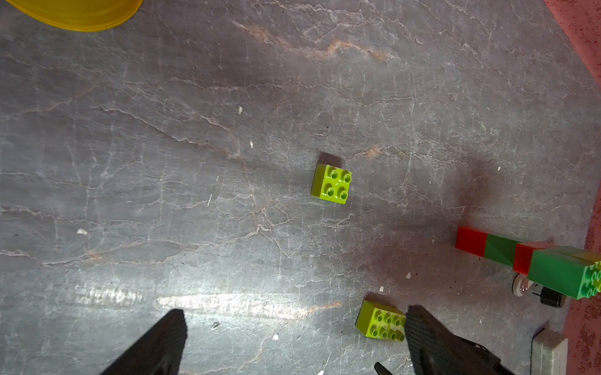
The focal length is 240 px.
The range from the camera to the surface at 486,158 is 0.383 metres.
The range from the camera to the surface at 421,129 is 0.311 metres.
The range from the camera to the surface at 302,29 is 0.225 metres.
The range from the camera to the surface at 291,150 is 0.233 metres.
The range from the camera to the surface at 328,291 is 0.270 metres.
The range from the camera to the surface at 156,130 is 0.181 metres.
